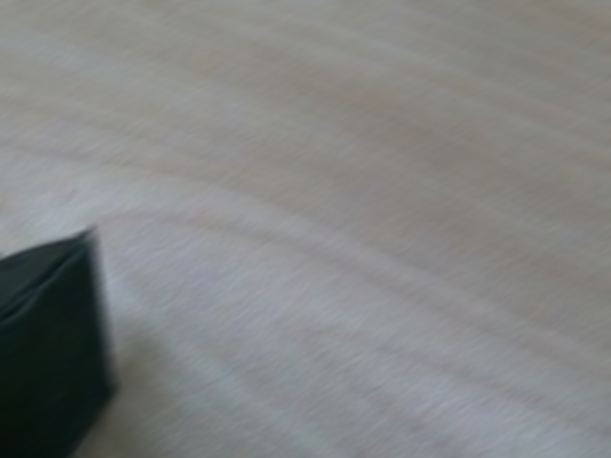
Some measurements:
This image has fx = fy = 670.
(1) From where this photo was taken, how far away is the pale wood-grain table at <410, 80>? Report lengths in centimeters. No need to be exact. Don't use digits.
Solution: Twelve centimetres
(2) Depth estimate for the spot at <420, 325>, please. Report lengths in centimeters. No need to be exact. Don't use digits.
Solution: Ten centimetres
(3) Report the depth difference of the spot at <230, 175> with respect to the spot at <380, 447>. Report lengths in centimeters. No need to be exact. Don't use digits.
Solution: Two centimetres
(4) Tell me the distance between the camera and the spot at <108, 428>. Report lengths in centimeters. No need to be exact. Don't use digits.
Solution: Ten centimetres
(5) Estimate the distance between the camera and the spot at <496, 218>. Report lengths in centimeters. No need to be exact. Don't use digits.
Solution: Ten centimetres
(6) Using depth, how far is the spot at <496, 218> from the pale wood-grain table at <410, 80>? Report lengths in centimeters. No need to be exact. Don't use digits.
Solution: Three centimetres
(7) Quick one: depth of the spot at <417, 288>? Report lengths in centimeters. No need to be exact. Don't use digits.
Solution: Ten centimetres
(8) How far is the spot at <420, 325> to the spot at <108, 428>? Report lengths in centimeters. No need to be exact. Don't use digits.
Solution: Five centimetres
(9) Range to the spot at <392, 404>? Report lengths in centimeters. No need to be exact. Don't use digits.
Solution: Nine centimetres
